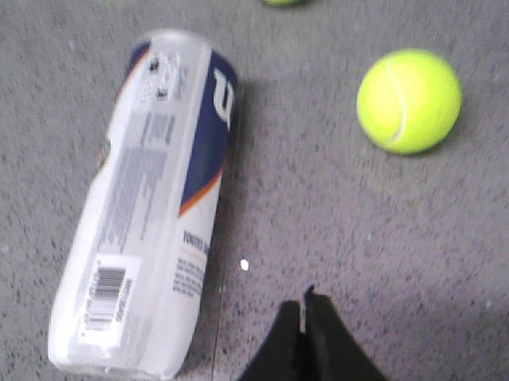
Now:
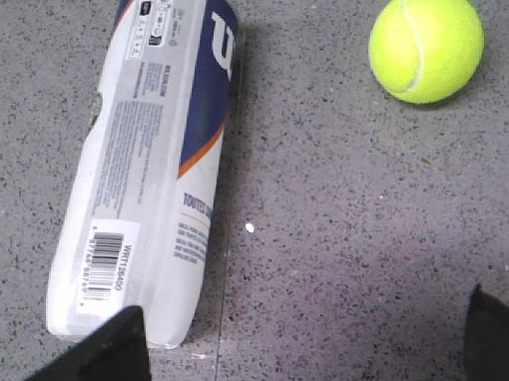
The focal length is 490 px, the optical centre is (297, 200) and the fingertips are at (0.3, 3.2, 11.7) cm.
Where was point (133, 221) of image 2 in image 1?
[135, 257]
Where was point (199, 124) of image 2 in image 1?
[199, 168]
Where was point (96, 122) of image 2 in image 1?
[103, 165]
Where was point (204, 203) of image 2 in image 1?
[201, 241]
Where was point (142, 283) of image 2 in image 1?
[141, 316]
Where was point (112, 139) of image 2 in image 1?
[118, 181]
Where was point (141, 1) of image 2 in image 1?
[150, 60]
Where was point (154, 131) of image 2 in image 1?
[158, 175]
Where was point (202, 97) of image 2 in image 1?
[203, 145]
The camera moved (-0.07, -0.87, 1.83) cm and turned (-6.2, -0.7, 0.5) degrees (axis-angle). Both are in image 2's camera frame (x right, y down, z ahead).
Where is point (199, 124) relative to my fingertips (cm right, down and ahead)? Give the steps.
Same point in image 1: (199, 168)
Lens distortion: small
Corrected for the turn = (199, 168) rotated by (6.2, 0.7, -0.5) degrees = (203, 115)
Shift in y = 115 − 124 = -9 px, too small to triangulate
Depth by eye ≈ 27.1 cm
Right of the camera = (x − centre x) × depth / focal length = (199 − 297) × 27.1 / 490 = -5.4 cm
Down from the camera = (y − centre y) × depth / focal length = (124 − 200) × 27.1 / 490 = -4.2 cm
Offset = (right, down, depth) − fingertips = (-5.4, -4.2, 27.1) − (0.3, 3.2, 11.7) = (-5.7, -7.4, 15.4) cm
Would the fingertips close on that exact spot? no
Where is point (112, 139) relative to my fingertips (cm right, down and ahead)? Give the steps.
Same point in image 1: (118, 181)
Lens distortion: small
Corrected for the turn = (118, 181) rotated by (6.2, 0.7, -0.5) degrees = (123, 129)
Shift in x = 123 − 112 = 11 px
Pixels from centre = 123 − 297 = -174 px
Depth = (focal length × move right − pixels from centre × move ahead) / shift = (490 × (-0.07) − (-174) × 1.83) / 11 = (-34.3 − (-318.42)) / 11 = 284.12 / 11 = 25.8 cm
Right of the camera = (x − centre x) × depth / focal length = (112 − 297) × 25.8 / 490 = -9.7 cm
Down from the camera = (y − centre y) × depth / focal length = (139 − 200) × 25.8 / 490 = -3.2 cm
Offset = (right, down, depth) − fingertips = (-9.7, -3.2, 25.8) − (0.3, 3.2, 11.7) = (-10.0, -6.4, 14.1) cm
Would the fingertips close on that exact spot? no
